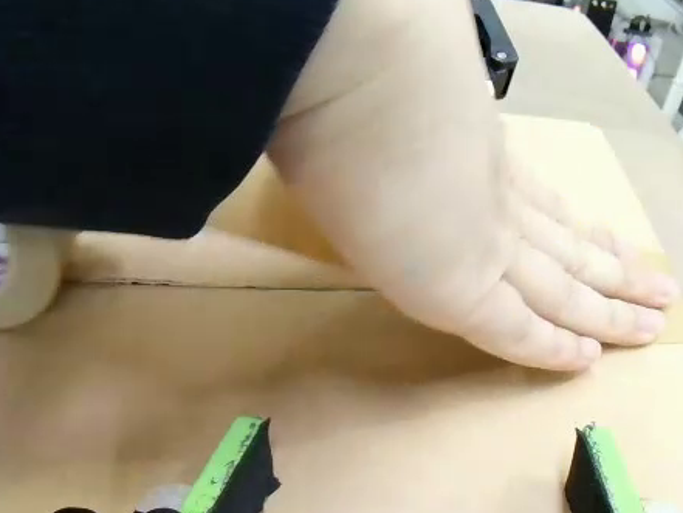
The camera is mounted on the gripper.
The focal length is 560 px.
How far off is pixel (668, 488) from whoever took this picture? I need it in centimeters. Somewhere near 13.9 centimeters.
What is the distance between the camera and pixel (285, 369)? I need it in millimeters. That's 172 millimeters.
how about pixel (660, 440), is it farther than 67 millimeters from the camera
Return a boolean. True
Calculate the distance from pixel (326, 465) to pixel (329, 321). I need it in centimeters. 5.1 centimeters or so.
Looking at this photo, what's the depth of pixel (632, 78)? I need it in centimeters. Estimated at 54.5 centimeters.
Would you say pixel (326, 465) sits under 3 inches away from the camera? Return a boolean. False
